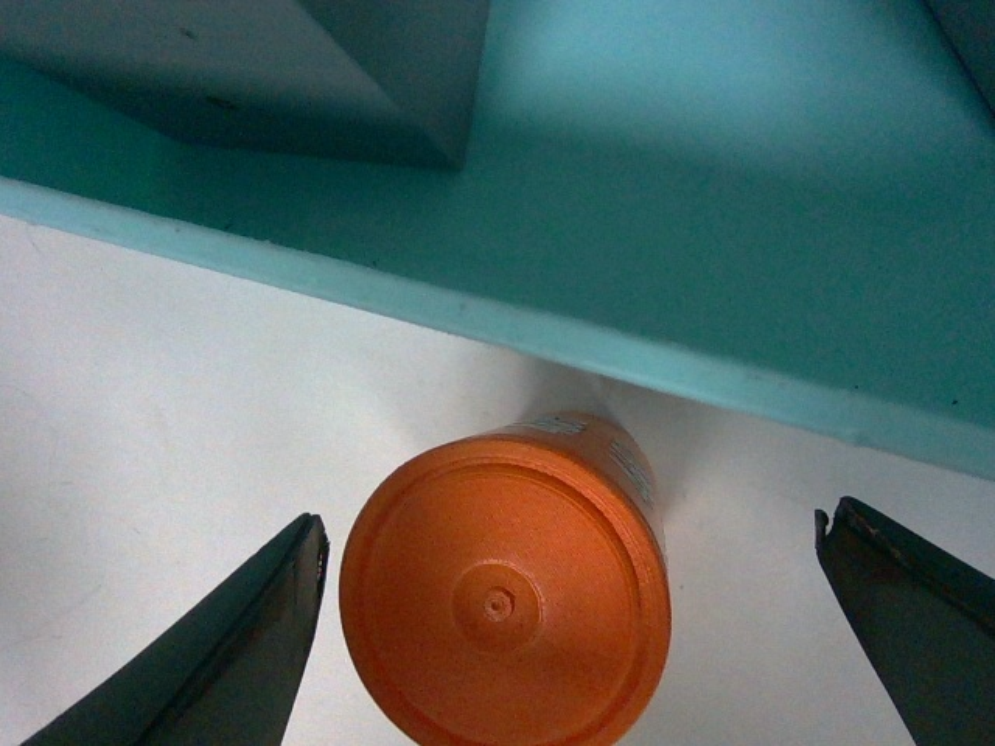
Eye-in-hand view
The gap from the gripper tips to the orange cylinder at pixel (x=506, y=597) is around 0.018 meters.
